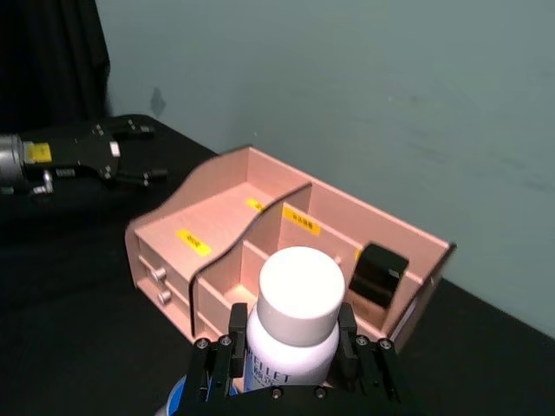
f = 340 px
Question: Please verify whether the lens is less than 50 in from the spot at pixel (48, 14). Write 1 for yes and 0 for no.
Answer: 1

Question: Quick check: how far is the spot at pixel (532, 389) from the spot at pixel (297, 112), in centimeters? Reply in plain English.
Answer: The spot at pixel (532, 389) and the spot at pixel (297, 112) are 46.6 cm apart.

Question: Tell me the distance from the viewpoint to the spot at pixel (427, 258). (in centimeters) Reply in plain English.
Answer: Relative to the camera, the spot at pixel (427, 258) sits at a depth of 33.2 cm.

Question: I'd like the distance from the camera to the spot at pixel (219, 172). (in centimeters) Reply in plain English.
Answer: The camera is separated from the spot at pixel (219, 172) by 43.0 cm.

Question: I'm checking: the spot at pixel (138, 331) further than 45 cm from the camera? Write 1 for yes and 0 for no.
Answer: 0

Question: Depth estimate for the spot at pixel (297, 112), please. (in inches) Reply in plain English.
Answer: Looking through the camera, the spot at pixel (297, 112) is about 22.2 in away.

